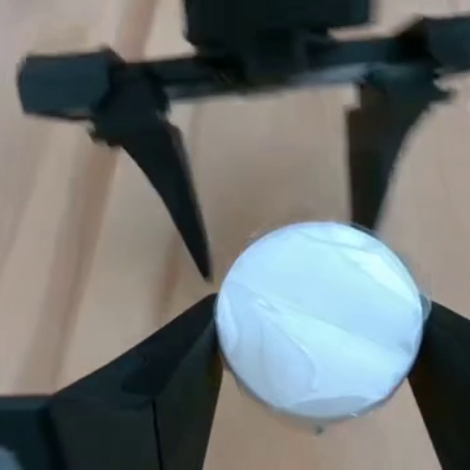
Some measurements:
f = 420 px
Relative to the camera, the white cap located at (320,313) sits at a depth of 8.5 cm.
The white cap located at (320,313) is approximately 4.1 cm in width.
